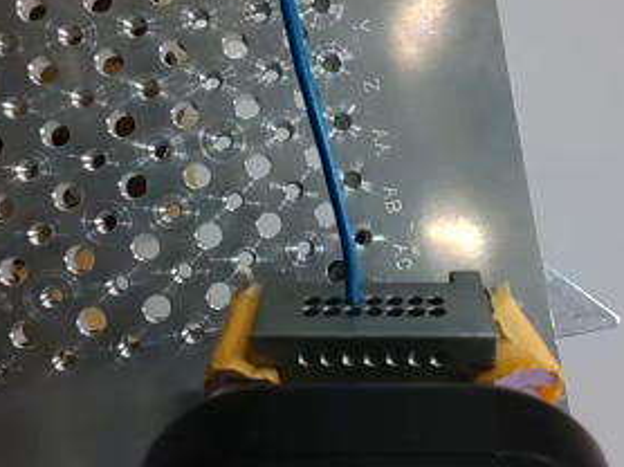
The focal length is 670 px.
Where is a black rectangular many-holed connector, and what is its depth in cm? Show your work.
Position in the image: (418, 335)
Edges: (257, 326), (494, 326)
Apparent span = 494 - 257 = 237 px
Physical span ≈ 4.0 cm
Distance = focal length × physical span / apparent span = 670 × 4.0 / 237 = 11.3 cm
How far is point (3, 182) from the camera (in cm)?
21.0
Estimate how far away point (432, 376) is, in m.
0.113
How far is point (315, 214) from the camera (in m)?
0.226
